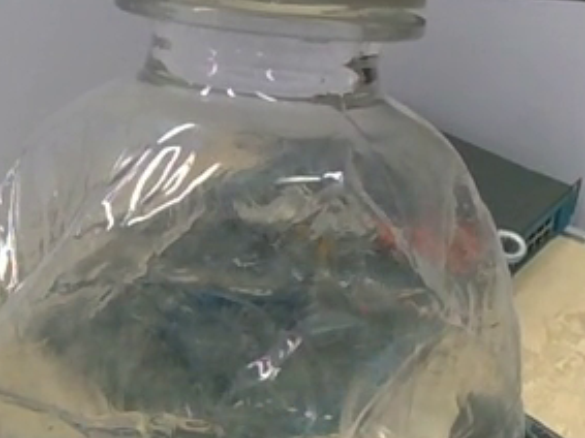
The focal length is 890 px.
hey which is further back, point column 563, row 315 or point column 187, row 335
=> point column 563, row 315
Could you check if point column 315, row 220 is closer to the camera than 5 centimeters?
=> no
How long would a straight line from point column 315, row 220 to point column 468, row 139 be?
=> 88.1 centimeters
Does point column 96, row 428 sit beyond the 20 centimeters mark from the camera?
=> no
